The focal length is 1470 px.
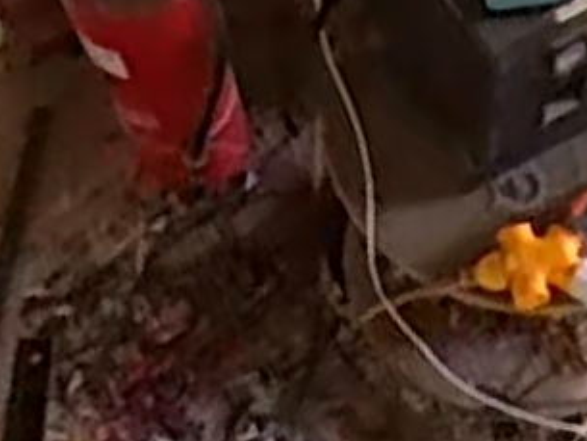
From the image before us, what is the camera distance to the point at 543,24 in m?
1.139

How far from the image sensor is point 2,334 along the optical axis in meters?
1.674

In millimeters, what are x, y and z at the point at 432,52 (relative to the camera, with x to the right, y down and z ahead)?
(115, -139, 1222)

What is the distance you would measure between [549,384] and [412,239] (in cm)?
33.5

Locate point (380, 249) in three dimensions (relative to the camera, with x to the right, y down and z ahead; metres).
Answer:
(0.077, 0.026, 1.316)

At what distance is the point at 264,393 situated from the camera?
1625 millimetres

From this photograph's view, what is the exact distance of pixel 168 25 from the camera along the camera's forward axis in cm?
143.4

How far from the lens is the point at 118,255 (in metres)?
1.714

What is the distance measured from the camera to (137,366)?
5.444ft

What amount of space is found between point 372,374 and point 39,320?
379 mm

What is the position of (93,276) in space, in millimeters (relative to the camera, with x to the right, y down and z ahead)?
(-224, 64, 1705)

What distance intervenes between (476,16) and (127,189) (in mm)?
695

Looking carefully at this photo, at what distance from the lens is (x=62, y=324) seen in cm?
168.4

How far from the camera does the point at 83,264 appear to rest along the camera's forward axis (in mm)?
1712

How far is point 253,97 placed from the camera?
1.709m

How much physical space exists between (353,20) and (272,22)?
0.431m
